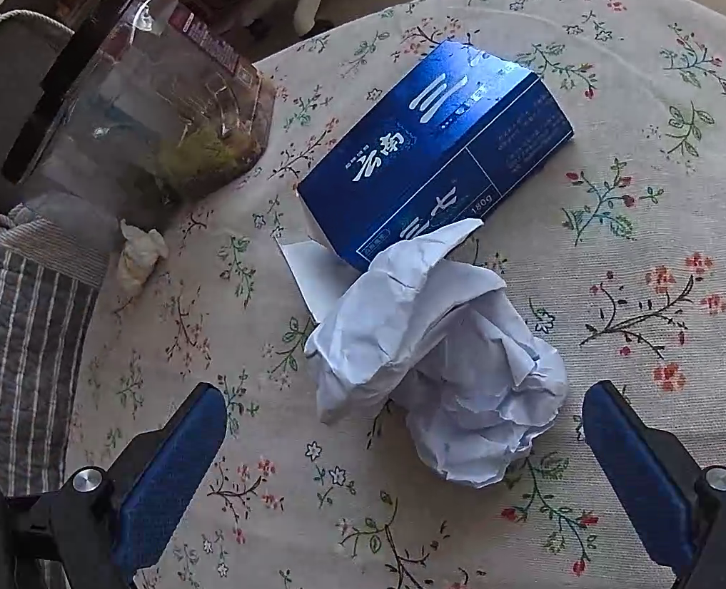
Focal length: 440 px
Q: Give an estimate of the distance between point <333, 577> and the crumpled white paper ball located at <443, 364>. Tell me briefly.
A: About 11.4 cm apart.
Q: i need the depth for the crumpled white paper ball located at <443, 364>
Tell me briefly.
A: Around 14.1 cm.
Q: Work out whether the blue carton located at <443, 157> or point <519, 25> is the more distant one. Answer in a sentence.
A: My answer is point <519, 25>.
Q: Estimate the distance between the camera and point <158, 281>. Tell me briefly.
A: Maybe 31.9 cm.
Q: How far into the scene is point <522, 160>, counting from the camera? Tell me briefly.
A: About 16.4 cm.
Q: How far away does point <333, 577> sit from the point where this was shot? Tell me briefly.
A: Maybe 16.6 cm.
